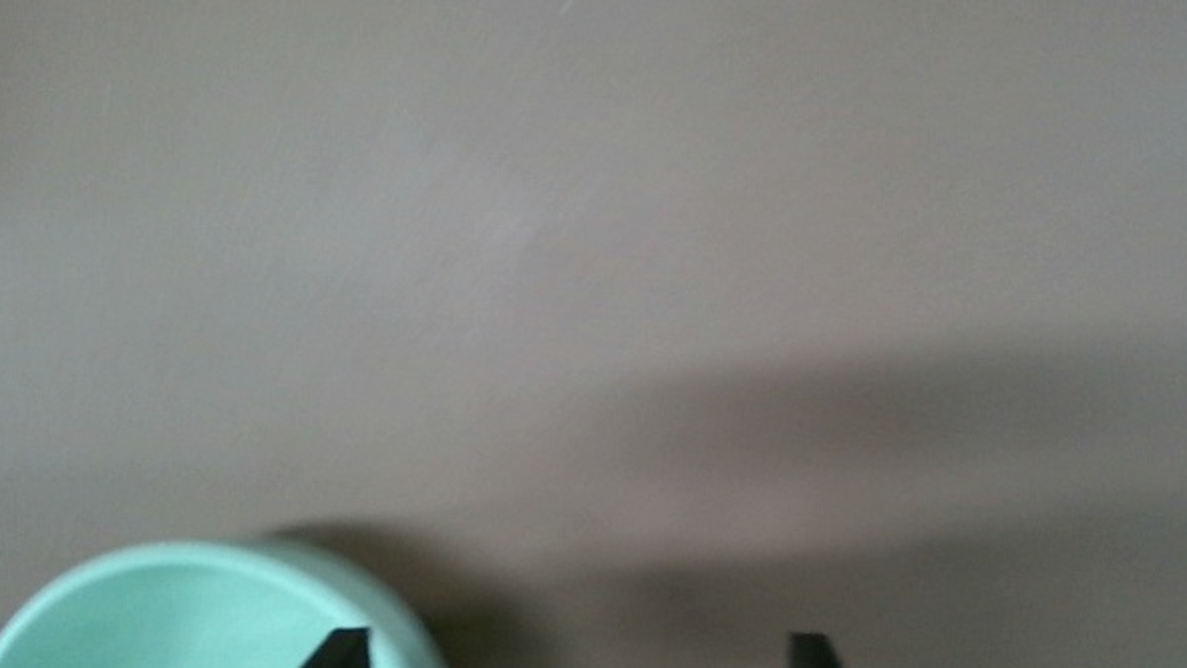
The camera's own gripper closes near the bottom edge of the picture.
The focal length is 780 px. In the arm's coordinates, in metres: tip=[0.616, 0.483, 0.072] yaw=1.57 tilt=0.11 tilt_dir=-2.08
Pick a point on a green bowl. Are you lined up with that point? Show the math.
Green bowl: pixel (157, 640)
Where the gripper would land: (626, 549)
Error right in the picture ≈ -0.141 m
Error up in the picture ≈ -0.024 m
Picture right, in the arm's axes = (cos(yaw), sin(yaw)) = (cos(1.57), sin(1.57)) = (0.001, 1.000)
Picture up, in the arm's axes = (-sin(yaw), cos(yaw)) = (-1.000, 0.001)
Move = error right · picture right + error up · picture up = -0.141 · (0.001, 1.000) + (-0.024) · (-1.000, 0.001) = (0.024, -0.141) m
New position = tip + move = (0.616, 0.483) + (0.024, -0.141) = (0.640, 0.342) m
Distance to move = √(0.024² + (-0.141)²) = 0.143 m
Lined up (within 0.02 m)? 0.143 ≥ 0.02, so no
